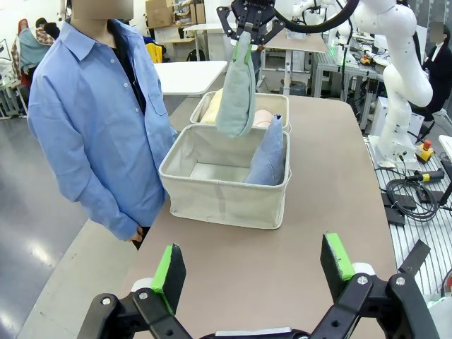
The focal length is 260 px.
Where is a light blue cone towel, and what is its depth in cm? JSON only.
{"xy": [234, 120], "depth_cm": 48.9}
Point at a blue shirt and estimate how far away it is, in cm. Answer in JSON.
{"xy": [106, 148], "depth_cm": 65.5}
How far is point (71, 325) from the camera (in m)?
1.108
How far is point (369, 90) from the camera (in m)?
2.296
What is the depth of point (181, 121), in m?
2.869
